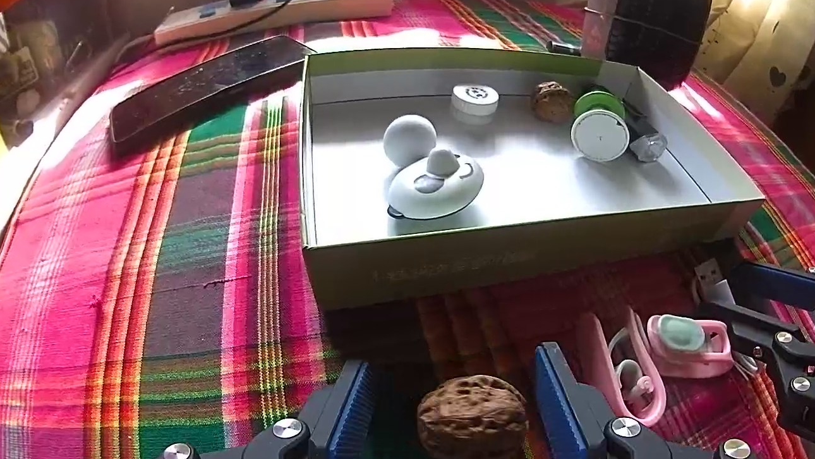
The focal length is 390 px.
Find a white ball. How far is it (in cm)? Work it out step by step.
Pixel: (410, 136)
Edges: (384, 151), (433, 126)
Size in pixels = √((433 − 384)² + (151 − 126)²) = 55 px
Physical size ≈ 2.5 cm
Depth = focal length × physical size ÷ size in pixels = 390 × 2.5 ÷ 55 = 17.7 cm
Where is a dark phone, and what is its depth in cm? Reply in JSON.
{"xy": [175, 104], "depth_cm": 19.3}
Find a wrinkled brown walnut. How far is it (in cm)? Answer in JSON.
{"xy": [473, 421], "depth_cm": 9.8}
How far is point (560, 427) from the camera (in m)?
0.086
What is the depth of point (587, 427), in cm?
7.7
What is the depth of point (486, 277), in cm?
14.4
